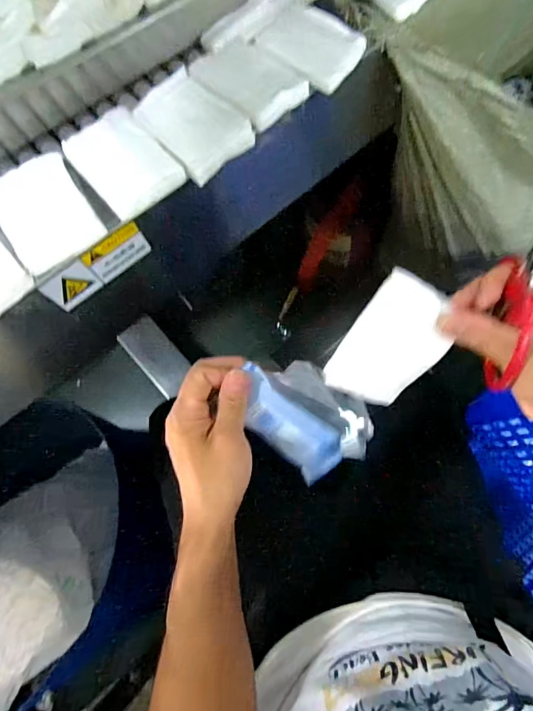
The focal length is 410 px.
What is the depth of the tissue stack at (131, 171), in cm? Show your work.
Edge pixels: (88, 125), (158, 202)
Physical span ≈ 9.7 cm
Span in pixels = √((158 − 88)² + (202 − 125)²) = 104 px
Depth = focal length × physical span / span in pixels = 410 × 9.7 / 104 = 38.2 cm
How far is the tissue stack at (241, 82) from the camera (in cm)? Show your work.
Edge pixels: (207, 54), (282, 117)
Physical span ≈ 9.8 cm
Span in pixels = √((282 − 207)² + (117 − 54)²) = 98 px
Depth = focal length × physical span / span in pixels = 410 × 9.8 / 98 = 41.0 cm
